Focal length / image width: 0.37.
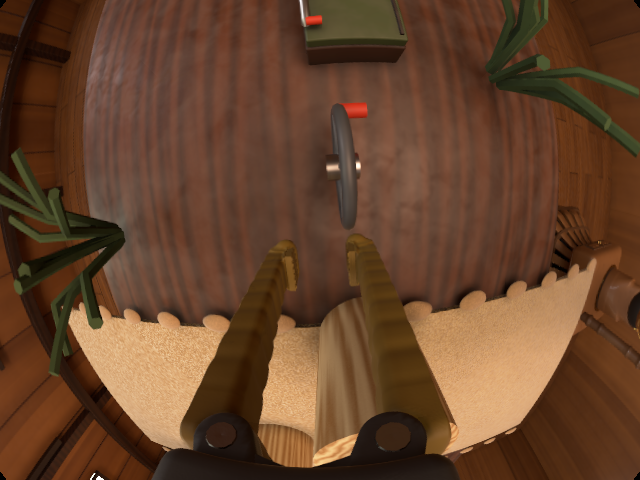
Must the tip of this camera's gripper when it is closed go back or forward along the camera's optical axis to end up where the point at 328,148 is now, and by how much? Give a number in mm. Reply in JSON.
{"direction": "forward", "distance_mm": 77}

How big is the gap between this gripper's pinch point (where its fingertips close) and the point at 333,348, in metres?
0.12

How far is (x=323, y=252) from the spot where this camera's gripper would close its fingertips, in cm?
11.7

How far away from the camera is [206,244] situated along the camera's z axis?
1.153 feet

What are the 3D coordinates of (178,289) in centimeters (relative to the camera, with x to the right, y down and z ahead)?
(-25.9, 9.1, 37.6)

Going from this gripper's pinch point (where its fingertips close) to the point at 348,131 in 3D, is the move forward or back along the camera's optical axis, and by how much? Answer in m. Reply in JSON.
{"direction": "back", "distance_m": 0.074}

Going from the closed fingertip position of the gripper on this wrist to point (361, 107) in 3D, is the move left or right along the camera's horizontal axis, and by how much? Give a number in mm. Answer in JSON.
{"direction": "right", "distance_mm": 36}

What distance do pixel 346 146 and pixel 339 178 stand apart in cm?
5.8

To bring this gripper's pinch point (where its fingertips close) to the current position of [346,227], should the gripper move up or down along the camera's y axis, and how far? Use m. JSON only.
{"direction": "up", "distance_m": 0.029}

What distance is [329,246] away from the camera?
347 millimetres

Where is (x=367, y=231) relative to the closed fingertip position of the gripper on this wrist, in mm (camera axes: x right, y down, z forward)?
(67, -30, 107)

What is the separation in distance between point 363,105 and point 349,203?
10.1 cm

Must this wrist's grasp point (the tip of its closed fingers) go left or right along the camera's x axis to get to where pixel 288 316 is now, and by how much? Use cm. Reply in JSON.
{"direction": "left", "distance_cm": 5.2}

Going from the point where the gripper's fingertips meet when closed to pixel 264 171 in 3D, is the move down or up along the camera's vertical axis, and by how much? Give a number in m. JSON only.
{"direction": "up", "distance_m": 0.115}

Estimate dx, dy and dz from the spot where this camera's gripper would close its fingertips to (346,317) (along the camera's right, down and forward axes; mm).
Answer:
(34, 89, 82)

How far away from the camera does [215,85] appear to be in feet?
0.93

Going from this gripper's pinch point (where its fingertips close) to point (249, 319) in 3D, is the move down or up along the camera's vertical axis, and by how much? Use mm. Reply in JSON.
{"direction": "down", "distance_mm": 22}

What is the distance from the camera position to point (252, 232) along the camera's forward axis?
1.130ft

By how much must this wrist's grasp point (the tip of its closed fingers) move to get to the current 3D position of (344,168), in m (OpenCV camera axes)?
(0.015, -0.068, -0.071)

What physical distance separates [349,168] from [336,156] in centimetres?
5.4
